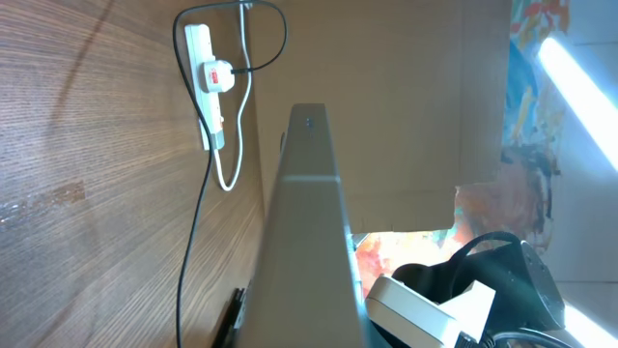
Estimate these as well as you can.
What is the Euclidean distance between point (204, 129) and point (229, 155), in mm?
Estimated: 165mm.
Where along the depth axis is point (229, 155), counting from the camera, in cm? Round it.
Estimated at 69cm.
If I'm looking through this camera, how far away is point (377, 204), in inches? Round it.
Looks like 41in.
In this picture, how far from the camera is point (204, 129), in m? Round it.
Roughly 0.53m from the viewpoint.
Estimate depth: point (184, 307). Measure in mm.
Approximately 446mm.
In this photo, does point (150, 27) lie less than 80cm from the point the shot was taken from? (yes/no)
yes
